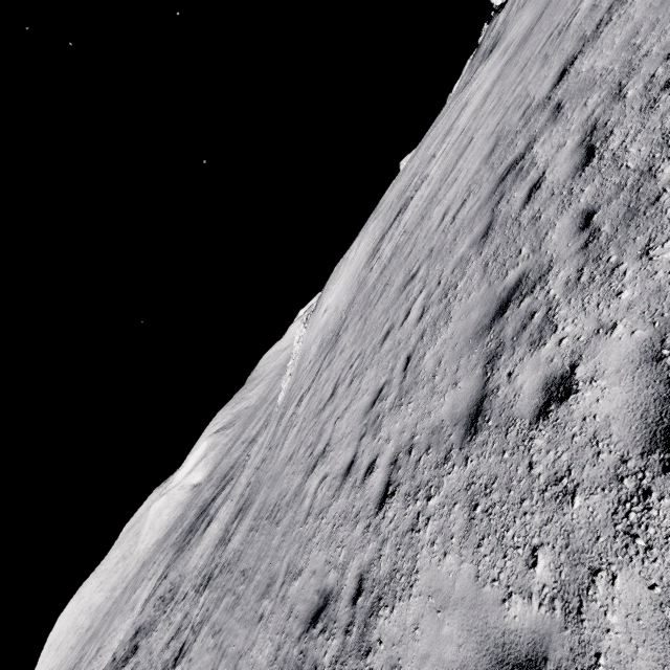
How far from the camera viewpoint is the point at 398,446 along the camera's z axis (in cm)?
588

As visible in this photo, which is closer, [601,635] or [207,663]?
[601,635]

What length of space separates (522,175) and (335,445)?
25.4ft

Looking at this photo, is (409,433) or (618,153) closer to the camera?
(618,153)

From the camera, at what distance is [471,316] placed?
5.65 meters

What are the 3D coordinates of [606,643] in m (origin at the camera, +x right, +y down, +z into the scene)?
(1.66, 1.89, 2.05)

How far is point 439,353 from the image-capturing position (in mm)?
6137

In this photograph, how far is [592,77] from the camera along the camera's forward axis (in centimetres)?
583

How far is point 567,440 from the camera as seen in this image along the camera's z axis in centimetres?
292

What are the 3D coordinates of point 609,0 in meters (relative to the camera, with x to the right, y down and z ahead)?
(5.63, -6.85, 6.86)

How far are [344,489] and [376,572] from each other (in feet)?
8.40

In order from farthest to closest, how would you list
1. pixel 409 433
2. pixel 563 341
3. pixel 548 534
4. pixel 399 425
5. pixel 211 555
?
pixel 211 555 → pixel 399 425 → pixel 409 433 → pixel 563 341 → pixel 548 534

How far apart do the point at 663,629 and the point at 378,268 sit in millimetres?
16542

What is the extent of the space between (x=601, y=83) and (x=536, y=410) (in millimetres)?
5715

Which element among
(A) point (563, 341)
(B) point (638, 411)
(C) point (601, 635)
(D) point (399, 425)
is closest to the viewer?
(C) point (601, 635)

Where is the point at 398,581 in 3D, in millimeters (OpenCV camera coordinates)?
(782, 3044, 4137)

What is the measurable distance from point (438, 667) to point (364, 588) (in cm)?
186

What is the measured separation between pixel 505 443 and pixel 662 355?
159 centimetres

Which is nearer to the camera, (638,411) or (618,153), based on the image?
(638,411)

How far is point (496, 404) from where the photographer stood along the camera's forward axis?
4.00 meters

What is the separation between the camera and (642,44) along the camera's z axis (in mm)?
4852

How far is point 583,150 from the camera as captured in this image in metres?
4.91

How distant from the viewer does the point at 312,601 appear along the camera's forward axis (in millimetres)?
6078
